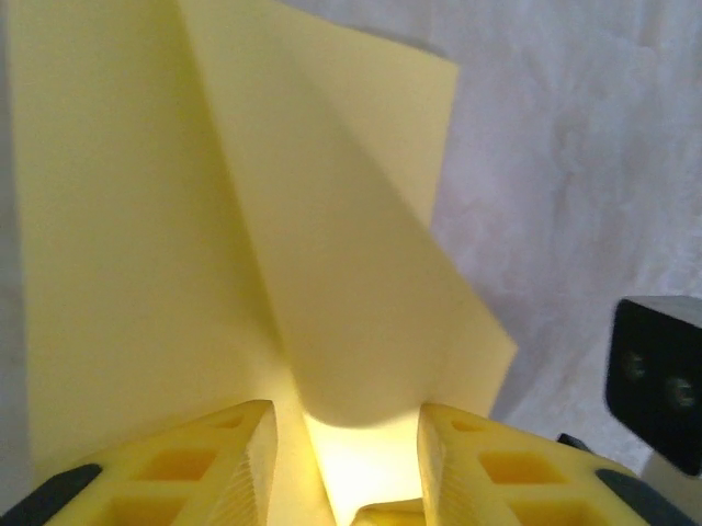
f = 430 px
For the next grasp on the paper near x=203, y=189, shift left or shift right?
A) left
B) right
A)
How far should I advance the hand so its fingertips are level with the paper near x=203, y=189?
13 millimetres.
